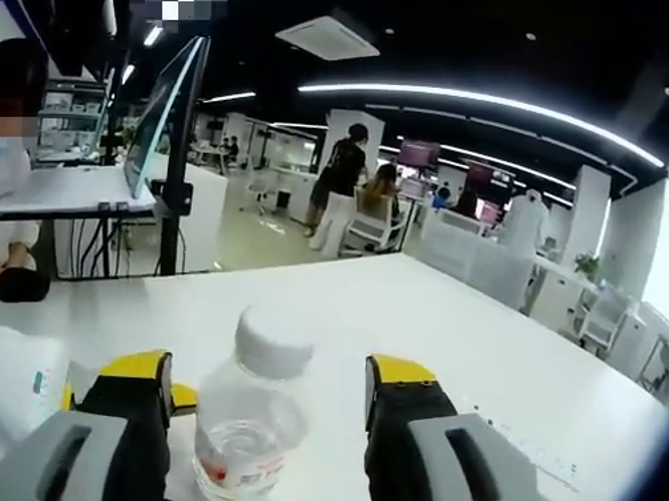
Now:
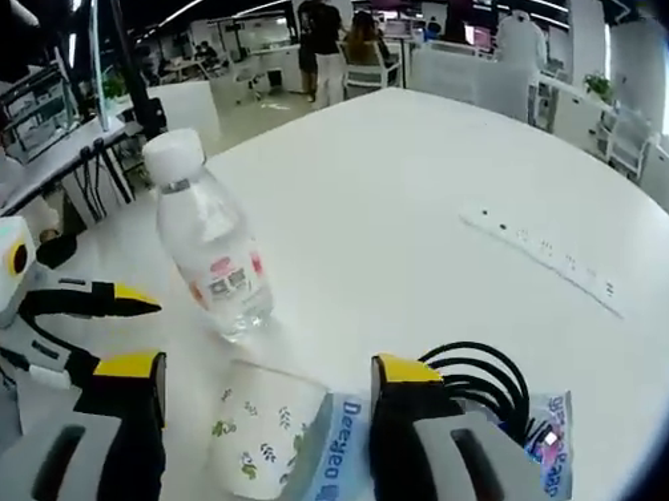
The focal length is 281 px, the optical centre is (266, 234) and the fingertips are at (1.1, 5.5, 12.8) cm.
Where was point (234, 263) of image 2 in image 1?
[280, 462]
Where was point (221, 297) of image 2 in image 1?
[247, 483]
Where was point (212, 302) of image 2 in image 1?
[233, 485]
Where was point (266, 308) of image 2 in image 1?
[267, 489]
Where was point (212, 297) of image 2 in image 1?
[238, 482]
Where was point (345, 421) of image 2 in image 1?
out of view
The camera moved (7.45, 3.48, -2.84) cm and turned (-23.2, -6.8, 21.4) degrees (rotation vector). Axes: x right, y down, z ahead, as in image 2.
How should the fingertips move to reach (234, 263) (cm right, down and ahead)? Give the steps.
Match in image 1: (280, 462)
Lens distortion: too large to triangulate
Estimated depth: about 16.8 cm
Right of the camera = (x - centre x) * depth / focal length = (234 - 266) * 16.8 / 281 = -1.9 cm
Down from the camera = (y - centre y) * depth / focal length = (263 - 234) * 16.8 / 281 = 1.7 cm
From the fingertips = (right, down, depth) - fingertips = (-1.9, 1.7, 16.8) - (1.1, 5.5, 12.8) = (-3.0, -3.8, 4.0) cm
Between the fingers? no
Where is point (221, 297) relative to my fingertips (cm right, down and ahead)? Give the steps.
Match in image 1: (247, 483)
Lens distortion: too large to triangulate
Estimated depth: about 17.6 cm
Right of the camera = (x - centre x) * depth / focal length = (221 - 266) * 17.6 / 281 = -2.8 cm
Down from the camera = (y - centre y) * depth / focal length = (297 - 234) * 17.6 / 281 = 3.9 cm
From the fingertips = (right, down, depth) - fingertips = (-2.8, 3.9, 17.6) - (1.1, 5.5, 12.8) = (-3.9, -1.6, 4.8) cm
Between the fingers? no
